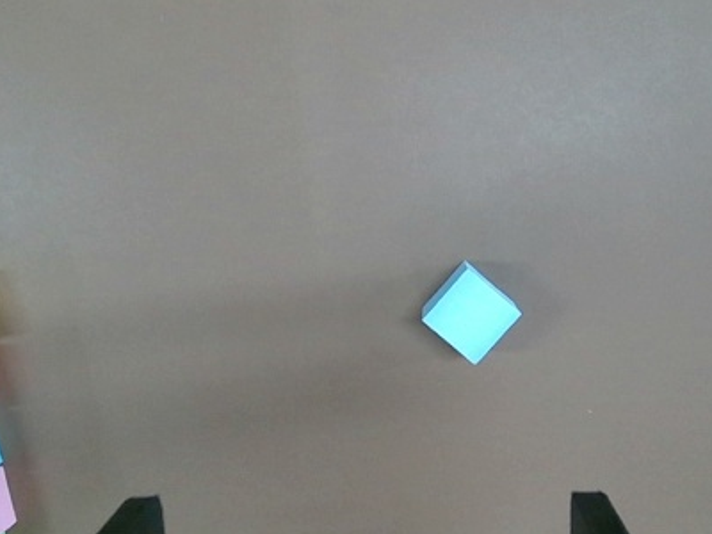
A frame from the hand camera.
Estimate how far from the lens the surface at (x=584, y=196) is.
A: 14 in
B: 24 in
B
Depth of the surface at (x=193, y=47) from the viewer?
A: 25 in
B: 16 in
A
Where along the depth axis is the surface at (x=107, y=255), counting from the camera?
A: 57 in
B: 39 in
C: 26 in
C
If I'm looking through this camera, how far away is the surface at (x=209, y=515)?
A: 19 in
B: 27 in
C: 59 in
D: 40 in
B
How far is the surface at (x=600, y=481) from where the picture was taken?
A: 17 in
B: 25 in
B
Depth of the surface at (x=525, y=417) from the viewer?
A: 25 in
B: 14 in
A
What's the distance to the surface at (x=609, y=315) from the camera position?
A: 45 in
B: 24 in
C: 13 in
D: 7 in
B
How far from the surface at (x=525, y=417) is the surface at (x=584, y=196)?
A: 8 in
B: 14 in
A
